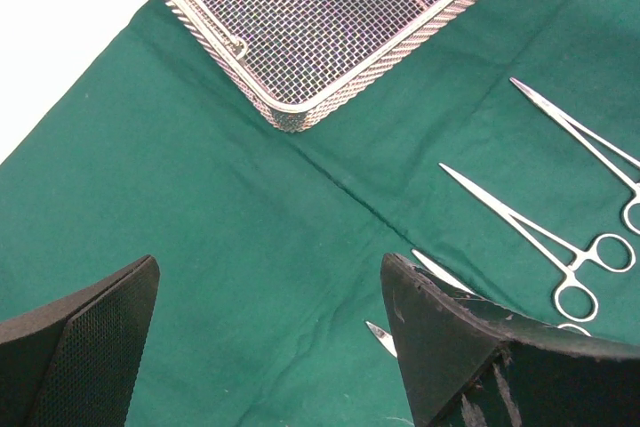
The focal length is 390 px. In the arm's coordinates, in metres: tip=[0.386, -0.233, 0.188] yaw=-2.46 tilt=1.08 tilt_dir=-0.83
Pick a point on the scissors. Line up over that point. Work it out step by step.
Scissors: at (557, 115)
Where the gripper would land: (293, 279)
Error right in the image: about 0.218 m
Error up in the image: about 0.132 m
Image right, in the arm's axes = (cos(yaw), sin(yaw)) = (cos(-2.46), sin(-2.46)) = (-0.777, -0.630)
Image up, in the arm's axes = (-sin(yaw), cos(yaw)) = (0.630, -0.777)
Move = error right * image right + error up * image up = 0.218 * (-0.777, -0.630) + 0.132 * (0.630, -0.777) = (-0.086, -0.240) m
New position = tip + move = (0.386, -0.233) + (-0.086, -0.240) = (0.300, -0.473) m
Distance to move = sqrt((-0.086)^2 + (-0.240)^2) = 0.255 m
Lined up already (within 0.02 m)? 0.255 >= 0.02, so no
